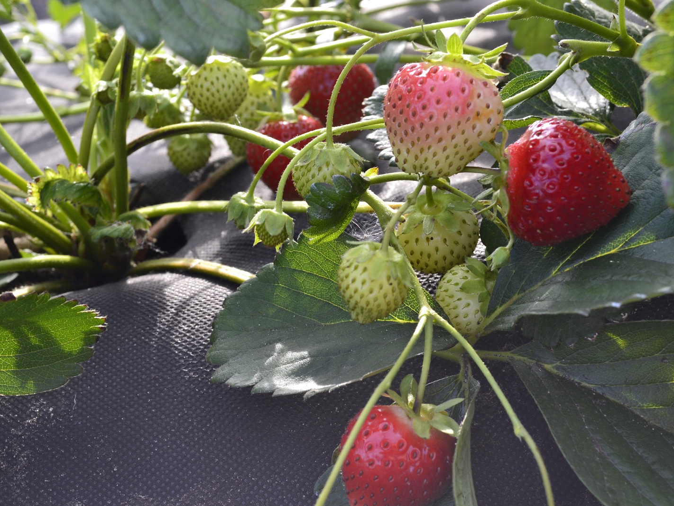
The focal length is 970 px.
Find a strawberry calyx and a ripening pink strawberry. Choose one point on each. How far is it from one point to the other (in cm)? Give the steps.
Strawberry calyx: pixel (466, 60), depth ≈ 25.7 cm
Ripening pink strawberry: pixel (440, 116), depth ≈ 25.3 cm
Gap across the image ≈ 1.7 cm
Depth gap = 25.7 - 25.3 = 0.4 cm
Straight-line distance = sqrt(gap across the image^2 + depth gap^2) = sqrt(1.7^2 + 0.4^2) = 1.7 cm
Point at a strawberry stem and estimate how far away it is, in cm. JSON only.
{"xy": [122, 131], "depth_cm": 33.5}
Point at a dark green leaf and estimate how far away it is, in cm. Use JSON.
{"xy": [305, 328], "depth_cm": 28.3}
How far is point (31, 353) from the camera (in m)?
0.295
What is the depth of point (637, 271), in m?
0.241
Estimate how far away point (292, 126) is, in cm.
37.3
